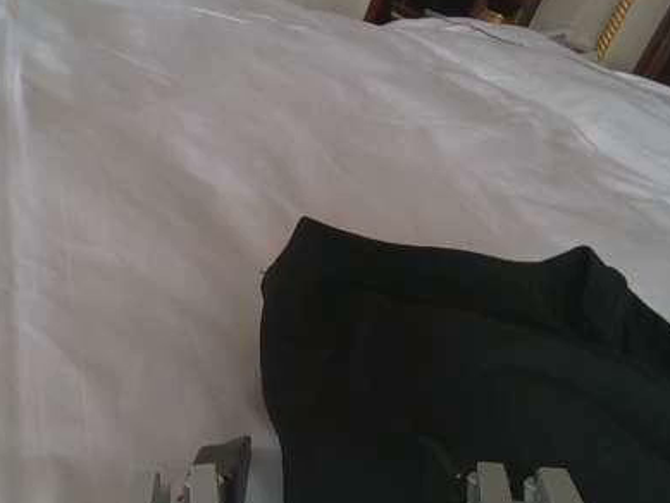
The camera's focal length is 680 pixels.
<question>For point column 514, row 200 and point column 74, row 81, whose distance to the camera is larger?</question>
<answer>point column 514, row 200</answer>
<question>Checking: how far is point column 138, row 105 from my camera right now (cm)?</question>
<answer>45.9</answer>
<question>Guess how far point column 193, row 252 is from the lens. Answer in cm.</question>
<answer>30.9</answer>
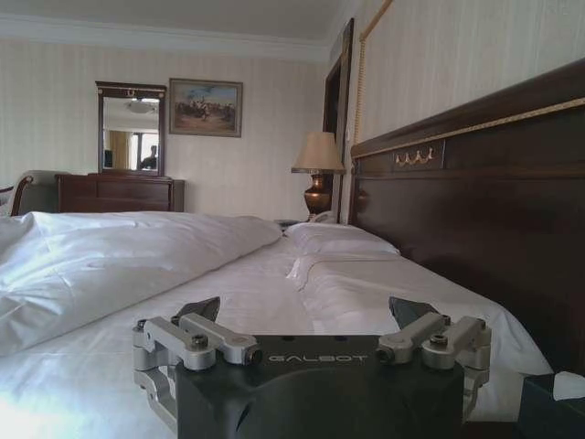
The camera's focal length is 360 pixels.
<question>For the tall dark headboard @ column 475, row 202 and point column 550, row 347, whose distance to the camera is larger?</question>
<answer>tall dark headboard @ column 475, row 202</answer>
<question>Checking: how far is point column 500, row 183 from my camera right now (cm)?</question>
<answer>94.5</answer>
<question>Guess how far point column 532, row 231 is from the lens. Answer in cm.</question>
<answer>83.4</answer>
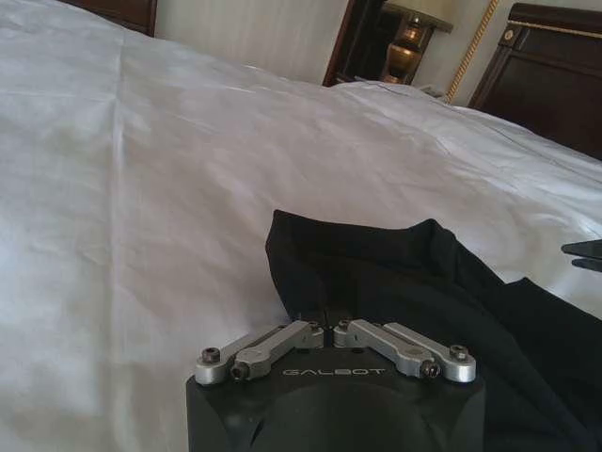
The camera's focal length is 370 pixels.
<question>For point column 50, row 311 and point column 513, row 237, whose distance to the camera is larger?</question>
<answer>point column 513, row 237</answer>
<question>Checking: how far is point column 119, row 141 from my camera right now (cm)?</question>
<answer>39.5</answer>
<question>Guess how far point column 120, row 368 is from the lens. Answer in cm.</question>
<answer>18.3</answer>
